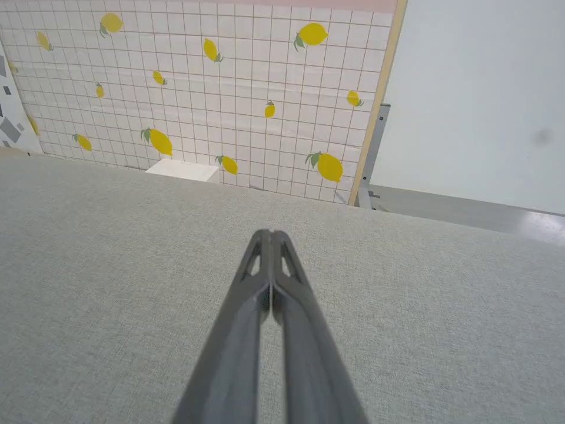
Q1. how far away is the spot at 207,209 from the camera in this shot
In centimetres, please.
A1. about 38.9 cm

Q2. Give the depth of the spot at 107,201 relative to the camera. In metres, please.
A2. about 0.383 m

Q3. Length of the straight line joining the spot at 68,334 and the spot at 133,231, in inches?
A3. about 5.3 in

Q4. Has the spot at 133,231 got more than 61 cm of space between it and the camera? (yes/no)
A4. no

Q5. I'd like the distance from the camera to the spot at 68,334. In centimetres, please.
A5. about 22.1 cm

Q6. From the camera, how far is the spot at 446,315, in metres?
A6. about 0.279 m

